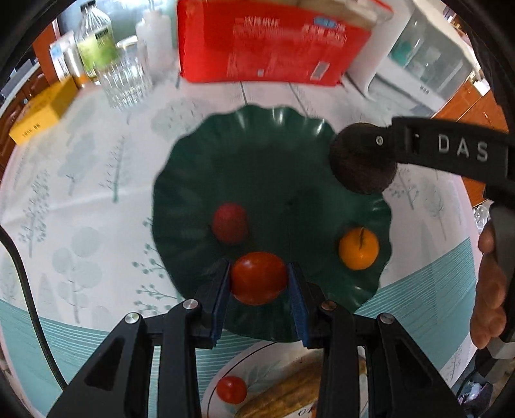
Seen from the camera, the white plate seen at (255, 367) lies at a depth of 14.2 cm.
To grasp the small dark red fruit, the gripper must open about 2.8 cm.
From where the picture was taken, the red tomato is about 10.5 cm away.
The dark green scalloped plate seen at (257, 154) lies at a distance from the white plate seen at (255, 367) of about 21.1 cm.
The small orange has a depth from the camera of 15.6 cm.
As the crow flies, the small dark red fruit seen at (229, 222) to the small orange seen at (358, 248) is 11.2 cm.
